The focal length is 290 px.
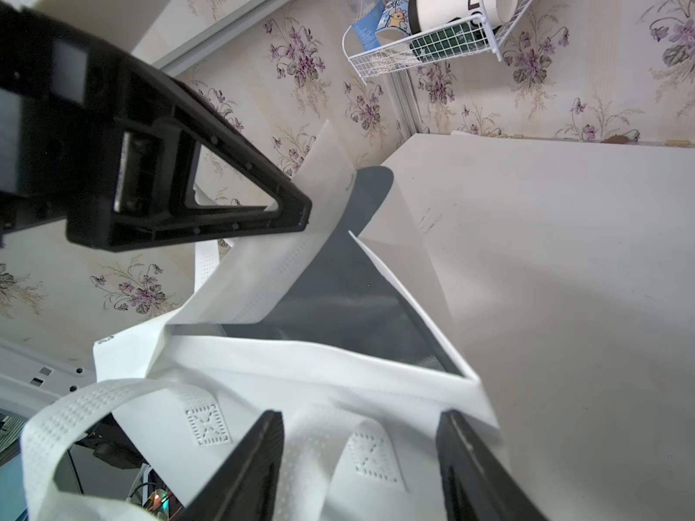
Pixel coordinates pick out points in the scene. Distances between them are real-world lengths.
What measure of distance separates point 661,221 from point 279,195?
0.448 meters

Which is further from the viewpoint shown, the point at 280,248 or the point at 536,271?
the point at 536,271

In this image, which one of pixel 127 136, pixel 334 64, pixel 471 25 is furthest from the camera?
pixel 334 64

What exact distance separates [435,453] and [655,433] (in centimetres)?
25.8

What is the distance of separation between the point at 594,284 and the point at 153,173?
1.350 ft

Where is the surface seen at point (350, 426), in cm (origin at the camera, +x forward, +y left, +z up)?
(10.7, -0.1, -5.6)

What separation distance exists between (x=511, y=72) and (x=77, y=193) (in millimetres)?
669

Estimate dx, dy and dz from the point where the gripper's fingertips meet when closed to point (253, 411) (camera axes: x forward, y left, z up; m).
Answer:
(0.044, 0.047, -0.016)

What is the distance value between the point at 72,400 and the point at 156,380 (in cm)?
3.0

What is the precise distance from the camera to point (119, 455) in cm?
33.1

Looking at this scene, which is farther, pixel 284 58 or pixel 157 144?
pixel 284 58

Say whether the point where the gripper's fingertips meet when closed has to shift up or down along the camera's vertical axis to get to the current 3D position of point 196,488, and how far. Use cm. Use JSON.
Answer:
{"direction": "down", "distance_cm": 7.5}

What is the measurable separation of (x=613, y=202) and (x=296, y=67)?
2.040 feet

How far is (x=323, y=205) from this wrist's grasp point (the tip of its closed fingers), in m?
0.090

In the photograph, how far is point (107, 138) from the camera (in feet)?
0.318

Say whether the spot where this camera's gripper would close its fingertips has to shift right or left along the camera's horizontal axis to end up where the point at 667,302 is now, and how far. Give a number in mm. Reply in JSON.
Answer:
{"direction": "right", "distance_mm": 312}

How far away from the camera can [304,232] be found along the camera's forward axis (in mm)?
144

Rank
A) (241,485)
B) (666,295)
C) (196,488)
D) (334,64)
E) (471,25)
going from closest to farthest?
(241,485) < (196,488) < (666,295) < (471,25) < (334,64)

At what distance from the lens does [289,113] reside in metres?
0.663

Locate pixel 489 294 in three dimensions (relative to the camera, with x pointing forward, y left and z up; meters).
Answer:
(0.373, -0.184, -0.041)

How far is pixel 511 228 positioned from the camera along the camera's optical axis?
42.7cm

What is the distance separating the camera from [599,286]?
31.6cm

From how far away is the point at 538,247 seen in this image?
38.5 cm

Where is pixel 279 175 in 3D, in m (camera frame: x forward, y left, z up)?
(0.123, 0.028, 0.033)

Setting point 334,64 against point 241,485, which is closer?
point 241,485

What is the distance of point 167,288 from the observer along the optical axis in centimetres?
65.1

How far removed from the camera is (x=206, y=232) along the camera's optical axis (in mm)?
121
